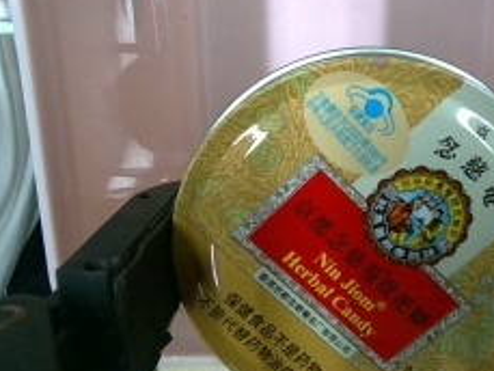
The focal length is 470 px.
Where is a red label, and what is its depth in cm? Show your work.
Location: (382, 296)
Endpoints: (284, 203), (420, 335)
Size in pixels = √((420 − 284)² + (335 − 203)²) = 190 px
Real size ≈ 3.1 cm
Depth = focal length × real size / size in pixels = 470 × 3.1 / 190 = 7.7 cm
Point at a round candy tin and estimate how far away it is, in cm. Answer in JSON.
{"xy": [372, 208], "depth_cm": 6.9}
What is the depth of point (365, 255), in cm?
7.1
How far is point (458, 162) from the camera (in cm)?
6.8
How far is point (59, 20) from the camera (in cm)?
22.1
